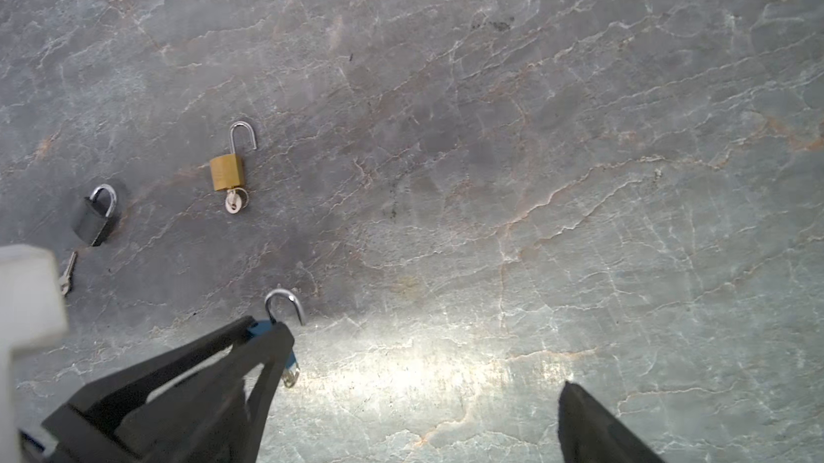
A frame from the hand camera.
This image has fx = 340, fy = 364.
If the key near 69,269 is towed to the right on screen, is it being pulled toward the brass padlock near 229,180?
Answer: Yes.
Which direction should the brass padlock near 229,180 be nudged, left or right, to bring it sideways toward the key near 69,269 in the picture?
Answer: Left.
